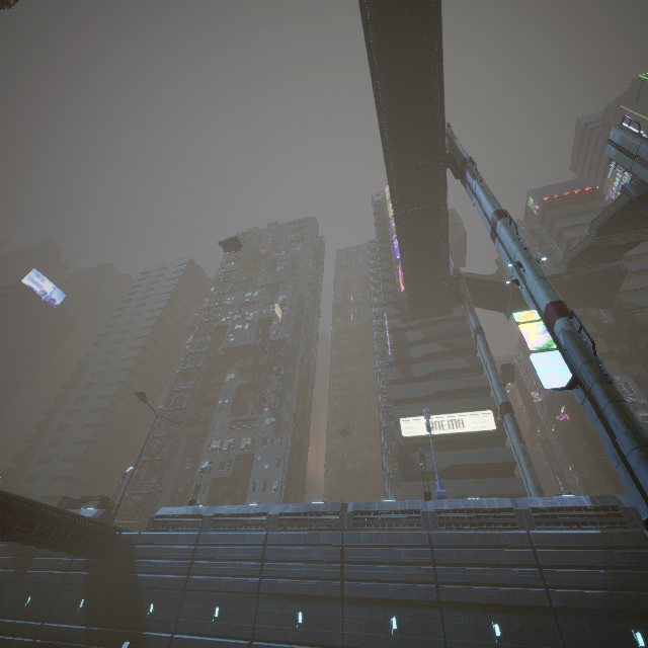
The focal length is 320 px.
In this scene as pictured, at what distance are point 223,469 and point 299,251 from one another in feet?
165

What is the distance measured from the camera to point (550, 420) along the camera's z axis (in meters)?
51.5

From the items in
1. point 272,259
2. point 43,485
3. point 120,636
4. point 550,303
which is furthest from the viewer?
point 272,259

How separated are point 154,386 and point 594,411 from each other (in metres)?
77.9

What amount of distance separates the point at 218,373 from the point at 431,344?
1455 inches

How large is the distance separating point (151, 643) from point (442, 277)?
4403cm

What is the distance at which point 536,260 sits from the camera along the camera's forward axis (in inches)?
715

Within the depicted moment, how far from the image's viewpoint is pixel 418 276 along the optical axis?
140 ft

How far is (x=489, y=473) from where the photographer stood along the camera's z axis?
3434 cm

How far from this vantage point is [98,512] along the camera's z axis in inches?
1227

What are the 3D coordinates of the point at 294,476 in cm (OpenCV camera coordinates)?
(-442, 2256, 4797)

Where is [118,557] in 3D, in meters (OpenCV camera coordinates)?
(-17.04, 19.39, 26.92)

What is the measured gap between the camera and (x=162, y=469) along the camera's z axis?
148 feet

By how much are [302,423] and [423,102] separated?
45.3 m

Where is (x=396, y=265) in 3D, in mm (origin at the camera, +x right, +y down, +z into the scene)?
(12268, -9866, 54906)

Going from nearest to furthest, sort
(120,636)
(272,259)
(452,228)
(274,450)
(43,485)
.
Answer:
(120,636)
(274,450)
(43,485)
(452,228)
(272,259)

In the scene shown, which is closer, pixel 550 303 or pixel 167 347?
pixel 550 303

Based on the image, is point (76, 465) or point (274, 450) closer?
point (274, 450)

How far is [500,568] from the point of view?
64.2ft

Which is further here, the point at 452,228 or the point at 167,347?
the point at 167,347

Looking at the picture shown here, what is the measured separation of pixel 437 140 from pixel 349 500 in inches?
2336

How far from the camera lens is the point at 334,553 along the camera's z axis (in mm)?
22578

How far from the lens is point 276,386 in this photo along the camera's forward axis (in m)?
49.2
